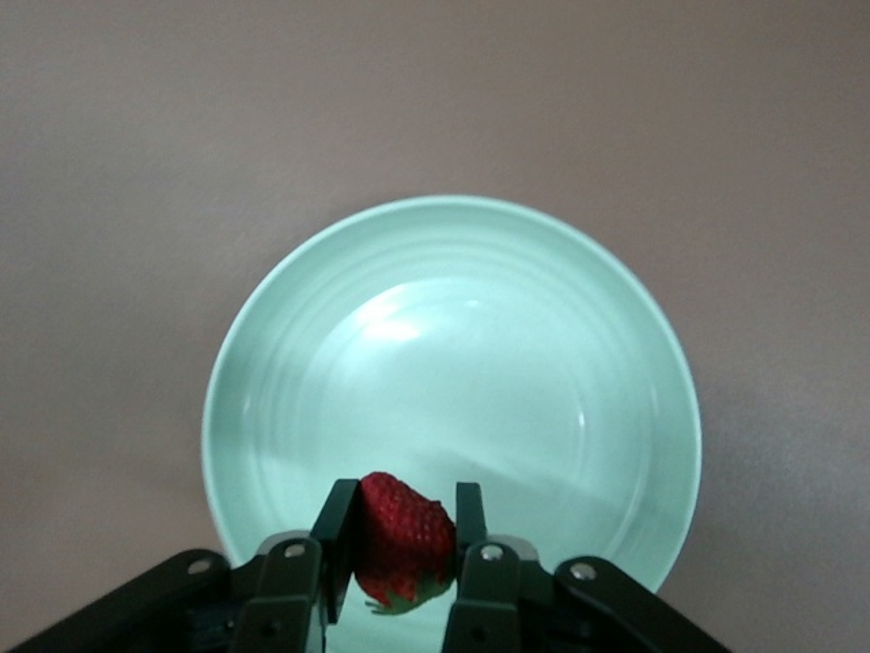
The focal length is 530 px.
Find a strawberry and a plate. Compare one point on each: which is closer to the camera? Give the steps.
Strawberry: at (403, 565), depth ≈ 13.0 cm
Plate: at (442, 340), depth ≈ 22.7 cm
Comparison: 13.0 < 22.7
Closer: strawberry
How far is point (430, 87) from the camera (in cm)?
23.2
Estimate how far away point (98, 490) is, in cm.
24.1
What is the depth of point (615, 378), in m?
0.22
